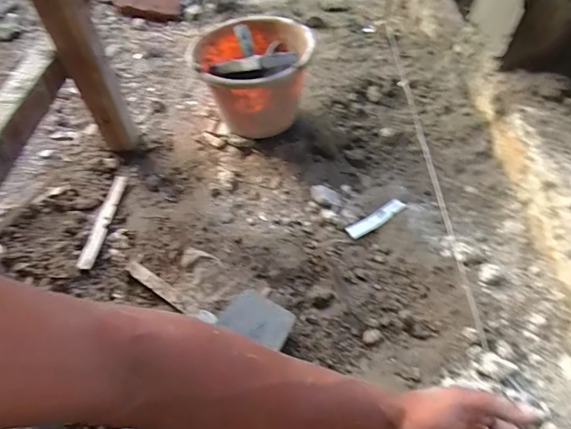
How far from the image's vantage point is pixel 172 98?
924 mm

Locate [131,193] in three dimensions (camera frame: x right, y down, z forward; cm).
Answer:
(-29.4, -4.0, 76.2)

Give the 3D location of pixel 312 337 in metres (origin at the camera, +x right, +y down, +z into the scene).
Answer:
(0.038, 0.179, 0.600)

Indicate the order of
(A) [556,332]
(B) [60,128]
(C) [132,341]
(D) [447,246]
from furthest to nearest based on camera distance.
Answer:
(B) [60,128] > (D) [447,246] > (A) [556,332] > (C) [132,341]

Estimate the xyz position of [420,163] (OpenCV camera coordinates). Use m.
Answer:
(0.265, -0.101, 0.810)

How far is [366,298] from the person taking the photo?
0.644 m

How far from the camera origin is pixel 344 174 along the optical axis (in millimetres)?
797

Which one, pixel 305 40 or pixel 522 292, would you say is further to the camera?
pixel 305 40

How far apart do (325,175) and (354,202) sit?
0.076 m

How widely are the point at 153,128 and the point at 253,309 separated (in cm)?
48.4

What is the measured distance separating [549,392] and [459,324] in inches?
5.12

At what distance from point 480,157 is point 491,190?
7.6cm

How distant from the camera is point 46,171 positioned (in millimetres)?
814

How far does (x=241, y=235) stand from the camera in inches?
27.14

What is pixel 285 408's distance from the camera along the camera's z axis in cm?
33.5

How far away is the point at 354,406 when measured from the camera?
0.357 metres

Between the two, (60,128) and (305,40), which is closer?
(305,40)

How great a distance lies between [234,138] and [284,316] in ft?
1.370

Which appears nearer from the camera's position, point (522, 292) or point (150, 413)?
point (150, 413)

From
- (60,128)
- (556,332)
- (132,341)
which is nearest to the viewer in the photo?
(132,341)

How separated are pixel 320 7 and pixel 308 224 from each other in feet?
2.951

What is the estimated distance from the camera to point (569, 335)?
0.588 meters

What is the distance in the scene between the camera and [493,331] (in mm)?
605
